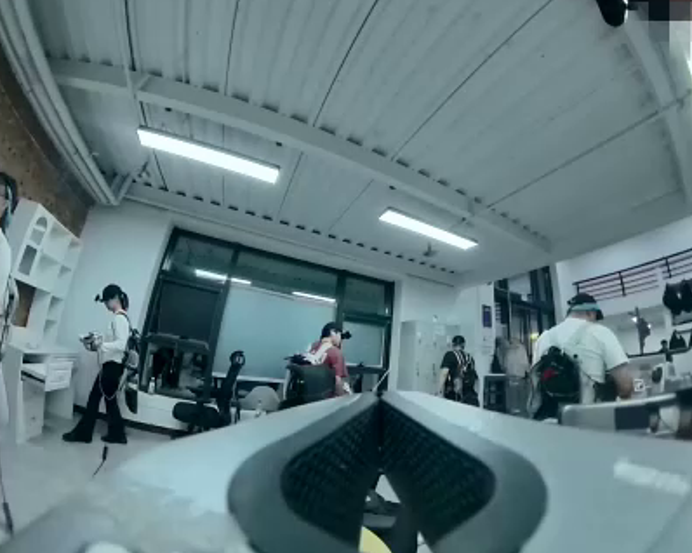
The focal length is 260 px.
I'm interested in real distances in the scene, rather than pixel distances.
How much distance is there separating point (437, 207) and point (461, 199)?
37.3 cm

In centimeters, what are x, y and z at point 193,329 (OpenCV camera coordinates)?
(-199.3, 70.5, 321.5)

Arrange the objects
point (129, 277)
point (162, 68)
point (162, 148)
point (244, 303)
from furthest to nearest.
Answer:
point (244, 303), point (129, 277), point (162, 148), point (162, 68)

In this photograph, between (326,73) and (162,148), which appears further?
(162,148)

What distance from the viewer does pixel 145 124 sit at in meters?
1.913

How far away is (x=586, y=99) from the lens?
3.683ft

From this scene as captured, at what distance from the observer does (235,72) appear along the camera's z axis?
1.459 meters

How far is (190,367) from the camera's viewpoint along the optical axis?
10.103ft

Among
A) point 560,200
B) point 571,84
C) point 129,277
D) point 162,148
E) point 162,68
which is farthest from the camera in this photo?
point 129,277

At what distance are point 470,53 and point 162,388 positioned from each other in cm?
440.4

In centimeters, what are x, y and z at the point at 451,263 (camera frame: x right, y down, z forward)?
(177.3, -21.0, 420.5)

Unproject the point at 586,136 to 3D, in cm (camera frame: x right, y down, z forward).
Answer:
(184.9, -107.7, 138.6)

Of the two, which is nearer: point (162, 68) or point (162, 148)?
point (162, 68)

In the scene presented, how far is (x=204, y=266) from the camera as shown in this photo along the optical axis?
3466mm

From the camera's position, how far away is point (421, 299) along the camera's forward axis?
4285 mm

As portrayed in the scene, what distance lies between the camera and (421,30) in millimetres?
1066

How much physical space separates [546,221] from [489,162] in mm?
1368

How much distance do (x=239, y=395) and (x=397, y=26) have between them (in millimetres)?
4060

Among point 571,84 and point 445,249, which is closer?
point 571,84

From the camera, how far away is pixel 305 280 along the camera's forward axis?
3.994 meters

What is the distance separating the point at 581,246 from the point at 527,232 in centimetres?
82.5

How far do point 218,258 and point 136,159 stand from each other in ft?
5.415

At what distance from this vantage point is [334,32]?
1.159m
